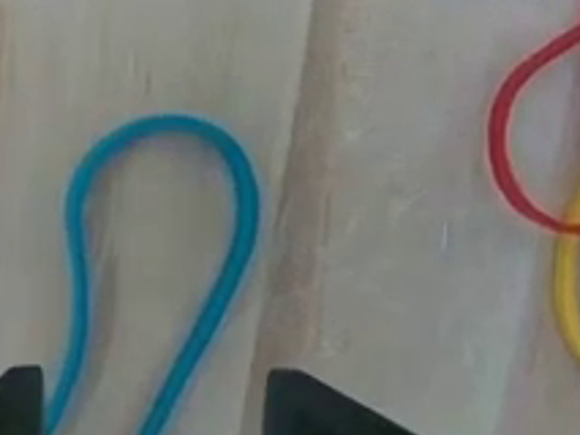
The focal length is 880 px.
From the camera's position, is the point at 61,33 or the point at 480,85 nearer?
the point at 61,33

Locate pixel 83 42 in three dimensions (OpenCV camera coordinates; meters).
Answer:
(-0.028, -0.024, 0.118)

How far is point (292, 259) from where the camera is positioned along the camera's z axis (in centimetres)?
13.7

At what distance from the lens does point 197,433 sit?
0.446ft

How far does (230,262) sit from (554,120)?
0.06 meters

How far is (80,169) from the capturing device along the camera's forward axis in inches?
4.76

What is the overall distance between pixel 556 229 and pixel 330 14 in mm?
50

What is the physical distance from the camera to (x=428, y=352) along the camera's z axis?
150mm

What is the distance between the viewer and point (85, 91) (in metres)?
0.12

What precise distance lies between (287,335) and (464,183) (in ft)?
0.12

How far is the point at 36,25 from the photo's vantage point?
4.54 inches

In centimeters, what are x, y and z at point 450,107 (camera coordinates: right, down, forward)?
(2.3, -1.7, 14.4)

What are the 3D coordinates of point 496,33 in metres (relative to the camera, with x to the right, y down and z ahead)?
(0.030, -0.028, 0.145)

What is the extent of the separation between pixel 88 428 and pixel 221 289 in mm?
29

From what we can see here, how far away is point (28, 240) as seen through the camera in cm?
12.0

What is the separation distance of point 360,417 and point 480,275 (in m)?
0.06

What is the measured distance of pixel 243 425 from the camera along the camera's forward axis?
5.47 inches

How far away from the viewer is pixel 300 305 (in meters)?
0.14

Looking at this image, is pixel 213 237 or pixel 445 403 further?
pixel 445 403
